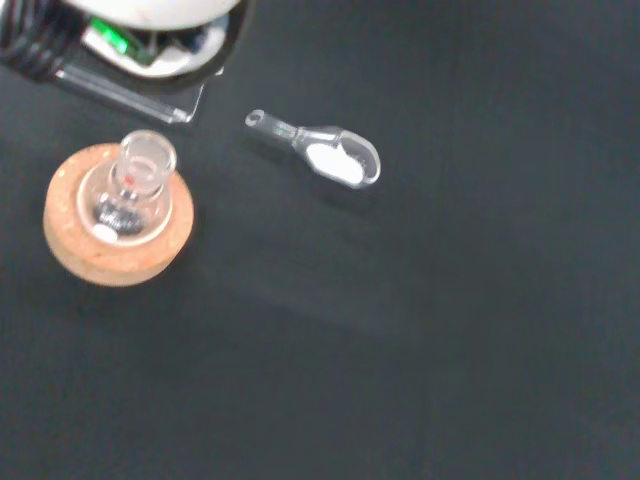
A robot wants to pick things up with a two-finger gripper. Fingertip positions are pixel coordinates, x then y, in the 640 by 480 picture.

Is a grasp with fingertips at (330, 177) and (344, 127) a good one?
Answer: Yes

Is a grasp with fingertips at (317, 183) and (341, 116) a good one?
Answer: Yes

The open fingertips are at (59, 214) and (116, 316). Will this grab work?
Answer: No

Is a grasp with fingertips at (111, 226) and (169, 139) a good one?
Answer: Yes

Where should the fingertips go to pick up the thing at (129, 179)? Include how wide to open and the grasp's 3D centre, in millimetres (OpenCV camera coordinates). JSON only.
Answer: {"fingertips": [[68, 142], [194, 223]], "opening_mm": 73, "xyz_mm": [-98, -29, 318]}

